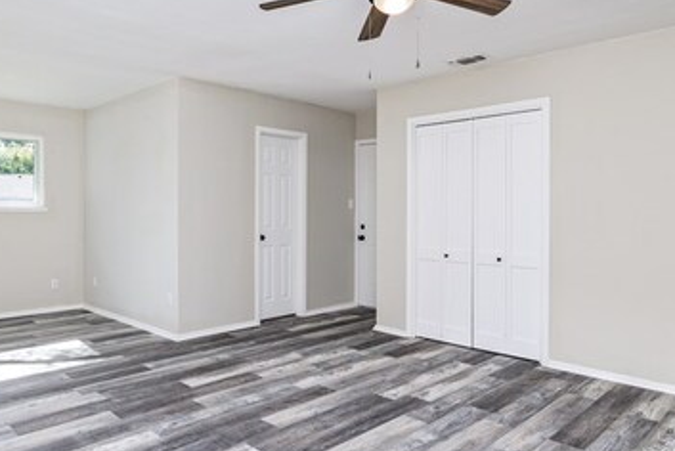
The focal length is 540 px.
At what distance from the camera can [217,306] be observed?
5.46 m

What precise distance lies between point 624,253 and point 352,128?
149 inches

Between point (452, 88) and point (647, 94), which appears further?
point (452, 88)

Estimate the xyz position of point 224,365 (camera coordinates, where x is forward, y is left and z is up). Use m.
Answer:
(4.31, 0.91, -1.12)

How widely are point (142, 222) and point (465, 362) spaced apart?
3.50m

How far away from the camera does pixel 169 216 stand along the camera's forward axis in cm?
521

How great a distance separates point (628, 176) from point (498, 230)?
1.10m

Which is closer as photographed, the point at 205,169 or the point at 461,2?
the point at 461,2

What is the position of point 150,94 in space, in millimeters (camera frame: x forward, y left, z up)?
(5478, 1960, 1368)

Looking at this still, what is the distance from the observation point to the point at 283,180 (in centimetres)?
619

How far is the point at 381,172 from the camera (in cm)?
557

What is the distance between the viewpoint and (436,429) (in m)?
3.18

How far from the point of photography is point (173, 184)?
515 cm

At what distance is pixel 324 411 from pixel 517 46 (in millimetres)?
3018

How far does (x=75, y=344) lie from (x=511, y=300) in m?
3.91

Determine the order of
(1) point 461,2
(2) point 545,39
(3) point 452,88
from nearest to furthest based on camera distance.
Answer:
(1) point 461,2 < (2) point 545,39 < (3) point 452,88

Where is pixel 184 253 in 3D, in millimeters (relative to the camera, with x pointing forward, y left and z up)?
(5170, 1495, -263)

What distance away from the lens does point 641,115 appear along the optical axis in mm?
3941

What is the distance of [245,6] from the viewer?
3.31 m

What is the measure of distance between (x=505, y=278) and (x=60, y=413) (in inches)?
139

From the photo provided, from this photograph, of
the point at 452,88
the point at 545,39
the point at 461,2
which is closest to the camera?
the point at 461,2

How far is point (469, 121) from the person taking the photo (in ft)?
16.1

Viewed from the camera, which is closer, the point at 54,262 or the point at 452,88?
the point at 452,88
